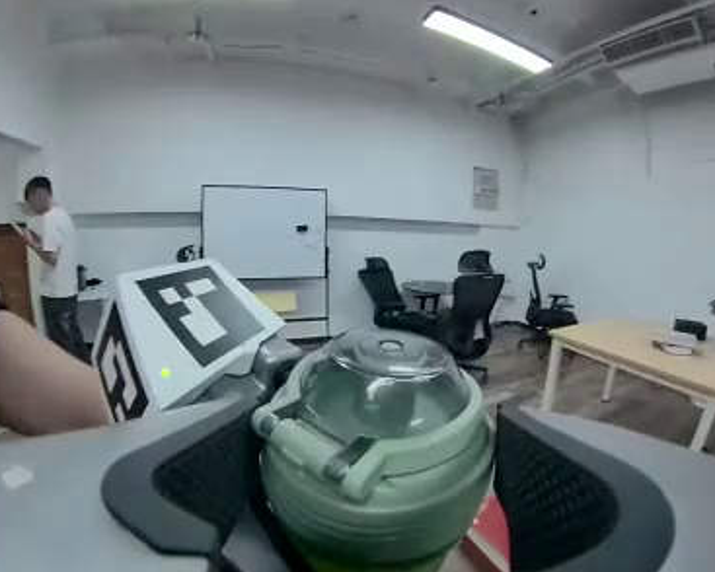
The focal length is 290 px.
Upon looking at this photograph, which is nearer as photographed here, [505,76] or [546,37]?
[546,37]

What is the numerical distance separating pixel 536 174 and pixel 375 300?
2875 mm

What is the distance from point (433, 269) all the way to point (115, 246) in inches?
144.94

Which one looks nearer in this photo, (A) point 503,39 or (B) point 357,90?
(A) point 503,39

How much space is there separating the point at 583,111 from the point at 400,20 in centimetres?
242.1

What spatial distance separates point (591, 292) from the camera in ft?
9.43

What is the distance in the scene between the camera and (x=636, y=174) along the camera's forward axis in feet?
7.12

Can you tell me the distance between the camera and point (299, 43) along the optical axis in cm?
239.2

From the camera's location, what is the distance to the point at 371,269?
10.890ft

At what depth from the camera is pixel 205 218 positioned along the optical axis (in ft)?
8.75

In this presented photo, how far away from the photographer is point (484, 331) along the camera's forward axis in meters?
2.28

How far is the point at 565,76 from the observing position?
2211 mm

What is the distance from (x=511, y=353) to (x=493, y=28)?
3565 mm

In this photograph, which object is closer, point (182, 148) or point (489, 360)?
point (182, 148)

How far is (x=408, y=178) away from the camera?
130.52 inches

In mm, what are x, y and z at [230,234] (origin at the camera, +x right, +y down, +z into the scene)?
(-1253, -497, 2760)

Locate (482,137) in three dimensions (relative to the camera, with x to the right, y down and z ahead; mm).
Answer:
(1676, -2013, 3467)
